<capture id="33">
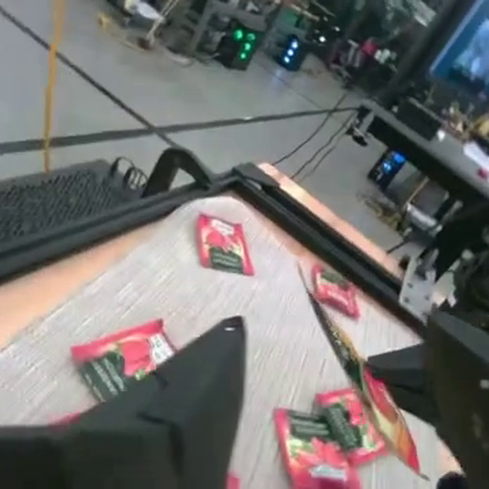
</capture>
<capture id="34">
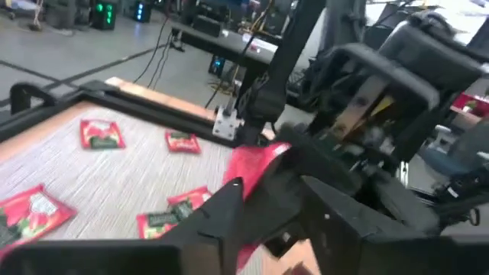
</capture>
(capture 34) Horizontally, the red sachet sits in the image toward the left.
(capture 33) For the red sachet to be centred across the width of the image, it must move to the left.
